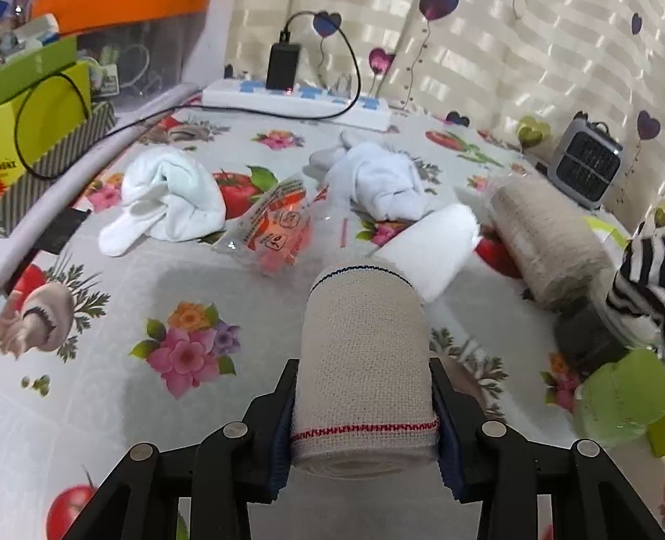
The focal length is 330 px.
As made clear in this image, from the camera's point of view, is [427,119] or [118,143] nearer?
[118,143]

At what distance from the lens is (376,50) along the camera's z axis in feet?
1.450

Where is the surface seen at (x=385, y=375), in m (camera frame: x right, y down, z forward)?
(0.014, 0.029, 0.086)

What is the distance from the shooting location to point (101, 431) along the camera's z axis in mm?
113

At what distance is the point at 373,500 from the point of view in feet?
0.386

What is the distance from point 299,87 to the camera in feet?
1.364

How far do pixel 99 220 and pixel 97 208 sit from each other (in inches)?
0.71

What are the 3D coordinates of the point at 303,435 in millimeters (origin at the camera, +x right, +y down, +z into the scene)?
(-8, 44, 79)

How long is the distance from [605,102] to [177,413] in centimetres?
78.3

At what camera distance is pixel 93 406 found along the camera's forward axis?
0.120 meters

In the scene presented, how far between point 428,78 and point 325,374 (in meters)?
0.537

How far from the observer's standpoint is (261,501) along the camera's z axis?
6.4 centimetres

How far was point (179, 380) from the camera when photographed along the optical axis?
0.467 feet

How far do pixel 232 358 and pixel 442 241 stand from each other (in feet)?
0.528

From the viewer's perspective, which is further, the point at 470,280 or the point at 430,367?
the point at 470,280

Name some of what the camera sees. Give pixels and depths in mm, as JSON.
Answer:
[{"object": "floral tablecloth", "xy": [98, 400], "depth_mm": 123}, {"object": "orange packet", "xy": [277, 231], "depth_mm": 195}, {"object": "power strip", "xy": [298, 99], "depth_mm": 380}, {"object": "beige elastic bandage roll", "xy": [365, 374], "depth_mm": 86}, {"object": "small heater", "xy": [587, 168], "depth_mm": 392}, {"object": "white roll", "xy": [431, 252], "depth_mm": 218}]

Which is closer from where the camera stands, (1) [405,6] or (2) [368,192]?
(2) [368,192]

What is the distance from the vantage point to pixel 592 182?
0.395m
